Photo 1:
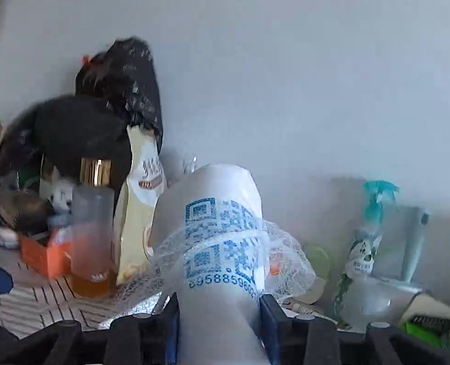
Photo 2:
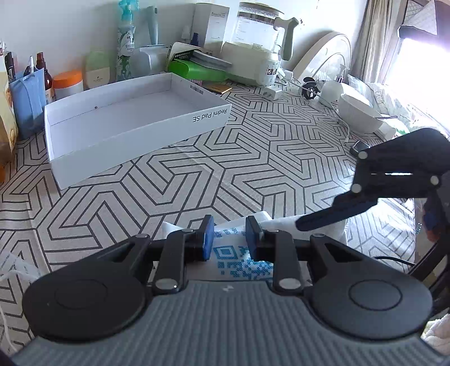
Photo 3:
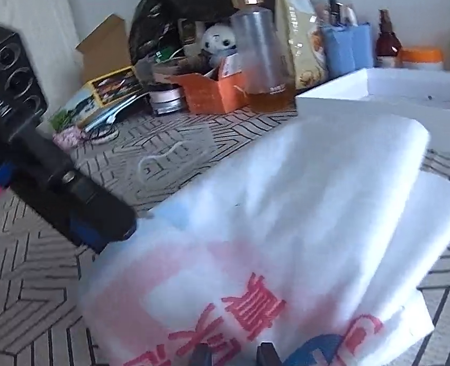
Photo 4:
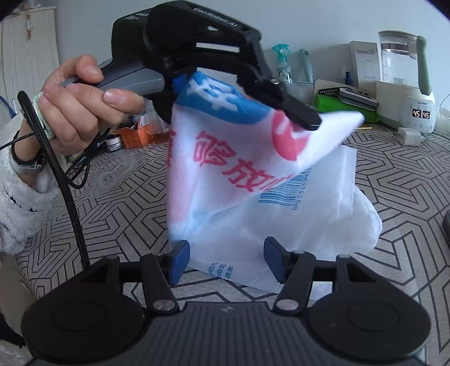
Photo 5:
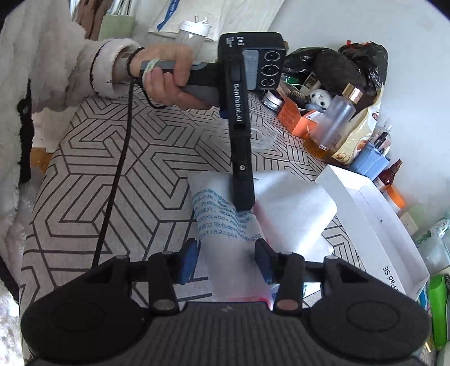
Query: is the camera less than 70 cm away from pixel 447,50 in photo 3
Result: yes
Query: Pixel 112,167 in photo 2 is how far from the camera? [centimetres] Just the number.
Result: 22.1
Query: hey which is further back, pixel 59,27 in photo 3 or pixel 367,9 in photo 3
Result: pixel 59,27 in photo 3
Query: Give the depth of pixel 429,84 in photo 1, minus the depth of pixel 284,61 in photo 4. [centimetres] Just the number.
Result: -7.9
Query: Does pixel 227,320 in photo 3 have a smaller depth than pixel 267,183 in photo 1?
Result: yes
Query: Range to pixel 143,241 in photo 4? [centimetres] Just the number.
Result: 20.9
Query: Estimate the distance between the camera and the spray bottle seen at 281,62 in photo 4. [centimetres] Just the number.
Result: 49.4
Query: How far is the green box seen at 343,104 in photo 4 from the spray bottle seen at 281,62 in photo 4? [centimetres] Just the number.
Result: 22.1
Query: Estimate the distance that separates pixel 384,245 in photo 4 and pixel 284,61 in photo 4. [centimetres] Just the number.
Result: 54.6
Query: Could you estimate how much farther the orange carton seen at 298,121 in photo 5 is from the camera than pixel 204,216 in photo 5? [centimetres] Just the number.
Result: 28.0
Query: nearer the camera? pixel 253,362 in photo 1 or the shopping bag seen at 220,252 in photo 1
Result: pixel 253,362 in photo 1
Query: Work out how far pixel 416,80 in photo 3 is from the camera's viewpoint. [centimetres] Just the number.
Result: 47.9
